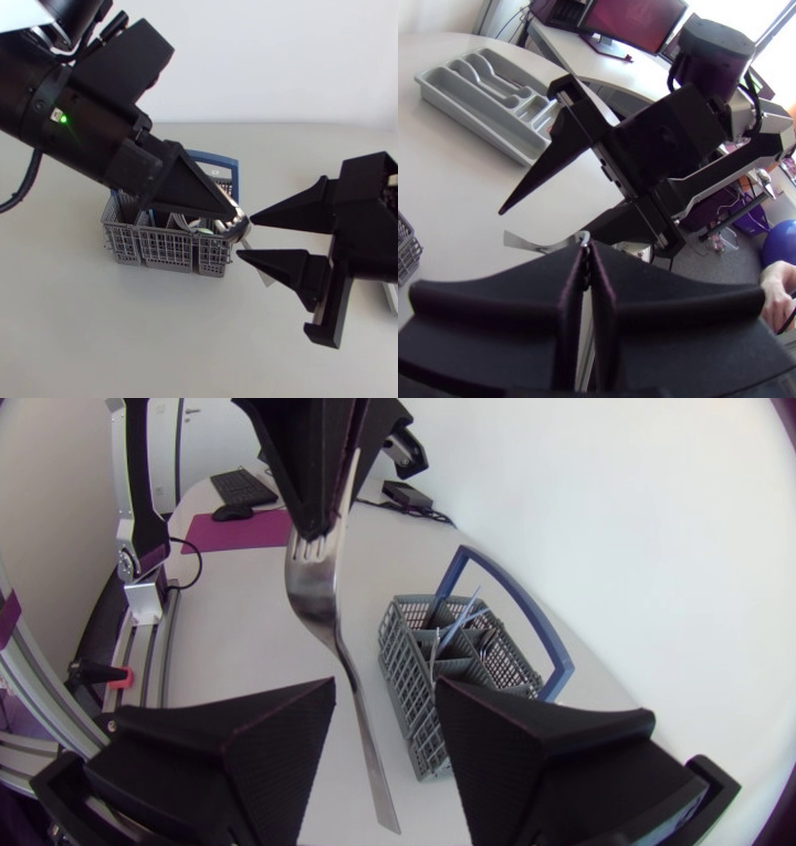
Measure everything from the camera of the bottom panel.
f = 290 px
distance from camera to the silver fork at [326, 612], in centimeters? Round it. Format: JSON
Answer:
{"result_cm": 8}
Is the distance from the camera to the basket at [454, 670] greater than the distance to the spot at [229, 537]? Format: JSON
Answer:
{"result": false}
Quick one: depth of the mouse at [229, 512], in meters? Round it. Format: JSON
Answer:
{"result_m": 0.66}
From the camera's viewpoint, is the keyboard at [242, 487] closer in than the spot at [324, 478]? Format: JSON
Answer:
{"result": false}
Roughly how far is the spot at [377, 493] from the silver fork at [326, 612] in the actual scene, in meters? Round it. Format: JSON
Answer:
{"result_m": 1.21}
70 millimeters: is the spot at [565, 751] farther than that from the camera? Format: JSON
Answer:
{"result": false}
